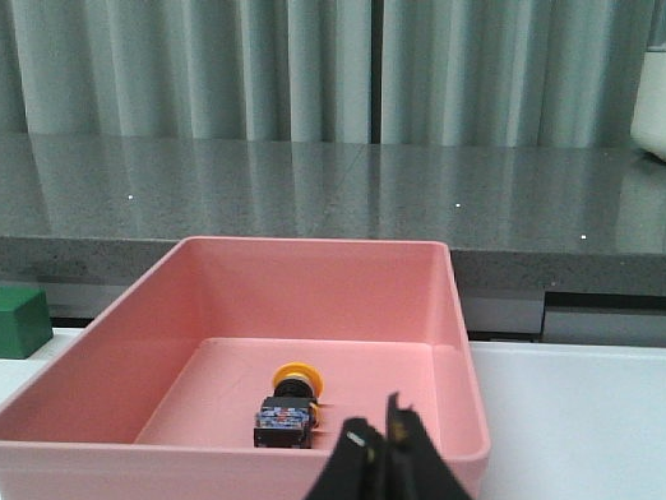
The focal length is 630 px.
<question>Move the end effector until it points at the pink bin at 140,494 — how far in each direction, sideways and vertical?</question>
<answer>11.0 cm to the left, 11.8 cm down.</answer>
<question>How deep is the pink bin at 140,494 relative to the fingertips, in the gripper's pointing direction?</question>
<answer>14.1 cm.</answer>
